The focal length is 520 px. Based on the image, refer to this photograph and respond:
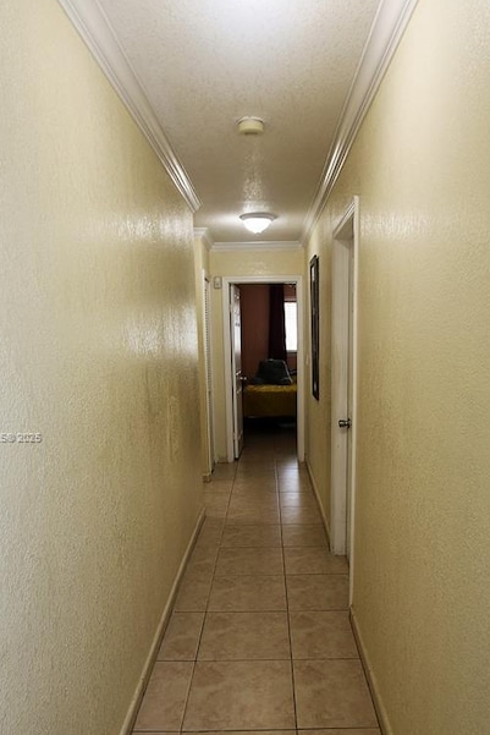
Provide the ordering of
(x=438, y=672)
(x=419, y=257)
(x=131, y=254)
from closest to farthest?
(x=438, y=672), (x=419, y=257), (x=131, y=254)

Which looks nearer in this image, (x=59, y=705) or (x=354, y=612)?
(x=59, y=705)

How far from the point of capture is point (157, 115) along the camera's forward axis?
241 cm

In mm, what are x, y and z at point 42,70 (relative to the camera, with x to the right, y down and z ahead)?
(-480, -696, 1385)

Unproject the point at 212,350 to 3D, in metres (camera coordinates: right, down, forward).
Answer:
(-0.34, -0.14, 5.58)

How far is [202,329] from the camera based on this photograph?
4911 millimetres

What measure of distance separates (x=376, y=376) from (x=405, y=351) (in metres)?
0.39

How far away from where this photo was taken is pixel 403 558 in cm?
151

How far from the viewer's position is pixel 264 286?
9.28 meters

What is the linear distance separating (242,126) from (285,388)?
17.5 ft

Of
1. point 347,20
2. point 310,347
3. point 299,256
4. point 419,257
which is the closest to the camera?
point 419,257

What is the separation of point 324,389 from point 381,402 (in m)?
1.84

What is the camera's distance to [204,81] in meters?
2.10

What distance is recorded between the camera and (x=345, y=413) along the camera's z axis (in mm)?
3166

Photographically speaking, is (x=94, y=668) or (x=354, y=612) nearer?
(x=94, y=668)

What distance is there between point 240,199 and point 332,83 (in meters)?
1.85

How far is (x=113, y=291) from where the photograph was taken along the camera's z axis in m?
1.88

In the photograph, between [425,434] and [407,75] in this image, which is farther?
[407,75]

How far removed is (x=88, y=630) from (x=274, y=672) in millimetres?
1043

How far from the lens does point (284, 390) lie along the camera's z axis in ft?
24.8

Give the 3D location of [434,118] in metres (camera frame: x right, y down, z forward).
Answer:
(0.46, -0.59, 1.31)

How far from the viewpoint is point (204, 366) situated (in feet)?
16.4

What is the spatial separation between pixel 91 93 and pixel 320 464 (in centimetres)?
302
